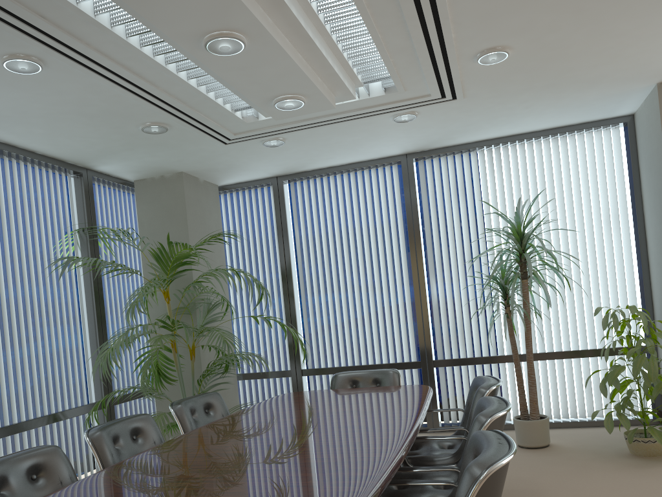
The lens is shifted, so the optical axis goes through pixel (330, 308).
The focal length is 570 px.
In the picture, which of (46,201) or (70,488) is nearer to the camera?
(70,488)

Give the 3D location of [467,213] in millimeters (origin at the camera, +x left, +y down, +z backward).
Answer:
(-1475, -1033, -6181)

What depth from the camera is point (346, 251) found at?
6515 mm

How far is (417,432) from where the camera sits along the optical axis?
10.1 feet

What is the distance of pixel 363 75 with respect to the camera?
412 cm

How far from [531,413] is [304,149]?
3.31 meters

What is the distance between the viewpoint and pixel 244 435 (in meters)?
3.31

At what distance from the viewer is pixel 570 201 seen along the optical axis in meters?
5.84

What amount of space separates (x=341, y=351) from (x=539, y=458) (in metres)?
2.52

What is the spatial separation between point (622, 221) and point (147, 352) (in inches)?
192

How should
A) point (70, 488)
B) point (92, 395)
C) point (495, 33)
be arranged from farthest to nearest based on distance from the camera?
point (92, 395) → point (495, 33) → point (70, 488)

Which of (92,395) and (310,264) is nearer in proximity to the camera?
(92,395)

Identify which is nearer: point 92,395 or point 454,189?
point 92,395

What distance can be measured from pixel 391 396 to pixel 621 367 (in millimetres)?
1883

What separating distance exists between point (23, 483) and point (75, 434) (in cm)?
254

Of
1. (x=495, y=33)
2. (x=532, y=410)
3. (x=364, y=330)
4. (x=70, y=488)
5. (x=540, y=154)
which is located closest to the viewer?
(x=70, y=488)

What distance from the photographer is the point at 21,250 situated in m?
4.83

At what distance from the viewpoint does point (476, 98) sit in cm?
467

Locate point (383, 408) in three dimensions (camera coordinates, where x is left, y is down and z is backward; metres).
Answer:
(-0.35, 0.65, -3.74)

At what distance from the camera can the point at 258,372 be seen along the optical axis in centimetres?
679

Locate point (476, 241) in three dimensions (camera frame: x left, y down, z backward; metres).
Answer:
(-1.55, -0.72, -6.10)

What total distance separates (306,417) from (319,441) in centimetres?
73

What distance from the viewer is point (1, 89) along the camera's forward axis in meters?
3.65
